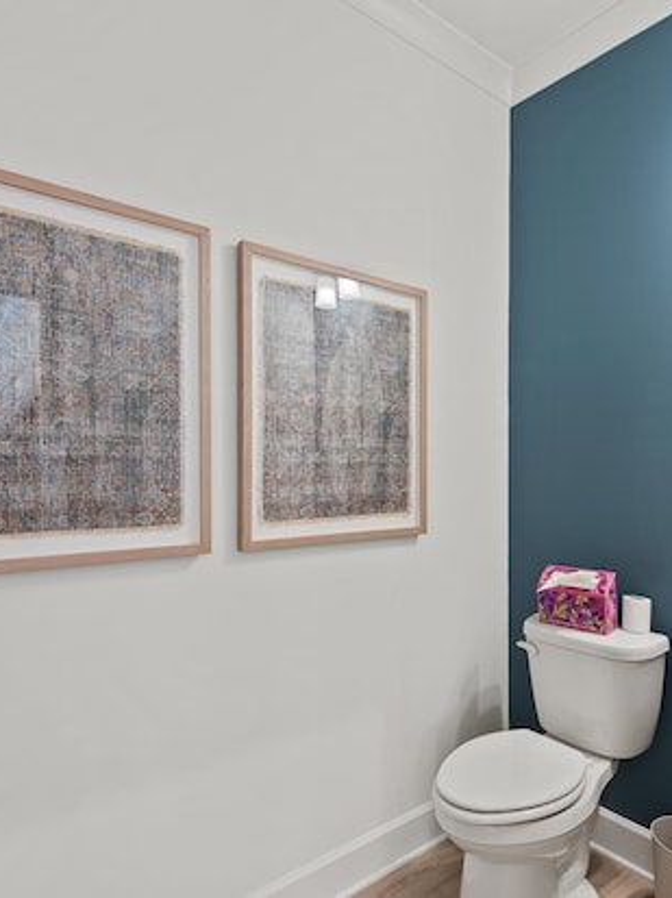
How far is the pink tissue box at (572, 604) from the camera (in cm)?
190.6
